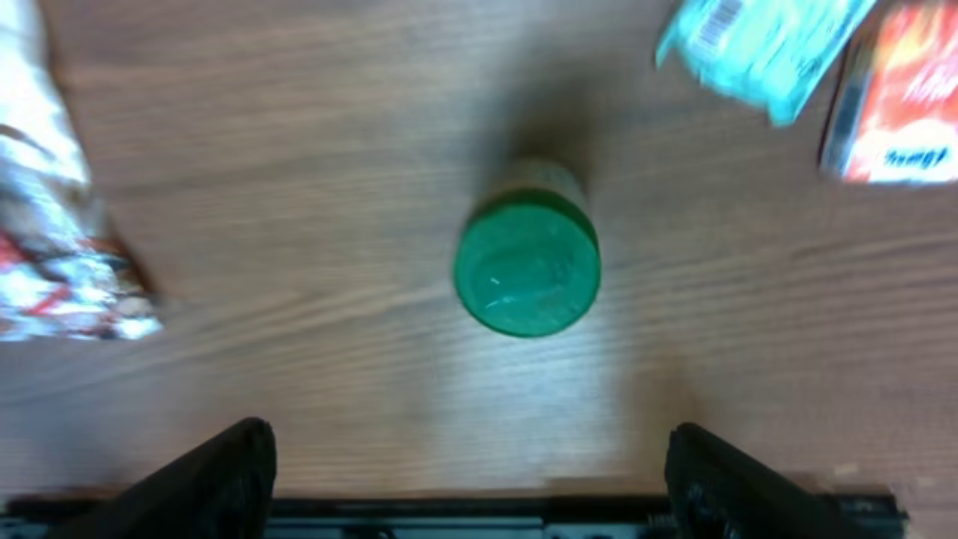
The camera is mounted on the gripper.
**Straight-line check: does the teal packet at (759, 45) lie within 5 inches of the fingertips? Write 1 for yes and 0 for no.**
0

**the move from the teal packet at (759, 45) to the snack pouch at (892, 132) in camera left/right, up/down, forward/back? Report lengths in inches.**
2.5 inches right, 1.5 inches down, 0.2 inches forward

